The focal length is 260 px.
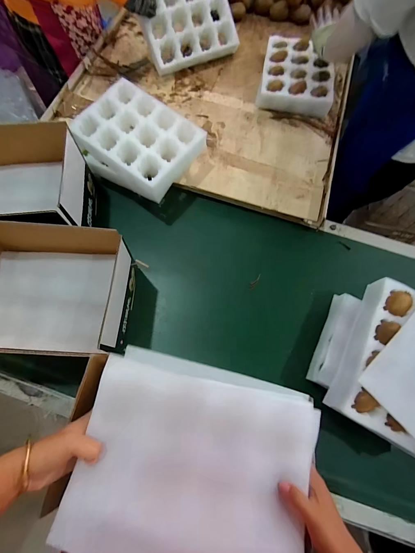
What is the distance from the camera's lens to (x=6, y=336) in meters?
0.549

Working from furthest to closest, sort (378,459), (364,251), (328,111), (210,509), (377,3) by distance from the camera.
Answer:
1. (328,111)
2. (364,251)
3. (378,459)
4. (377,3)
5. (210,509)

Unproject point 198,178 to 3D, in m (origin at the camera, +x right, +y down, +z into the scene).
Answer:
(-0.026, -0.275, 0.736)

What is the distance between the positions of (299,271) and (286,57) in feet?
2.263

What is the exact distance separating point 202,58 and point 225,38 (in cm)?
10.1

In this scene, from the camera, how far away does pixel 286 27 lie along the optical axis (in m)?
0.936

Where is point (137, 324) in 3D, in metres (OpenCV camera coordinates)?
(-0.170, 0.116, 0.639)

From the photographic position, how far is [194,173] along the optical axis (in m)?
0.741

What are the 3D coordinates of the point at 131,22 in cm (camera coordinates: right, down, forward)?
(-26.5, -89.0, 92.1)

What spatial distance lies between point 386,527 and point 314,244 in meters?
0.629

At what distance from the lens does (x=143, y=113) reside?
0.687 metres

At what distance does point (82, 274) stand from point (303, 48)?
967 mm

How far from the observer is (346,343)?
547mm

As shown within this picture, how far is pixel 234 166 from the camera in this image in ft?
2.469

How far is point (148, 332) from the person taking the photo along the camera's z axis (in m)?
0.629

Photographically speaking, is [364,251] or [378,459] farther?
[364,251]

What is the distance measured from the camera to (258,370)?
632 millimetres

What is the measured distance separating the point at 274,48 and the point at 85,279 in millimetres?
911

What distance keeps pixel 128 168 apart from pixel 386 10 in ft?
1.936

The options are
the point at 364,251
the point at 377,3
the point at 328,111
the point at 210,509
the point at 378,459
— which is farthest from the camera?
the point at 328,111

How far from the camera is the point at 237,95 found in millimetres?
829

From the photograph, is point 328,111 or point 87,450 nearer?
point 87,450

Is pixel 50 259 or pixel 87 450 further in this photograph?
pixel 50 259
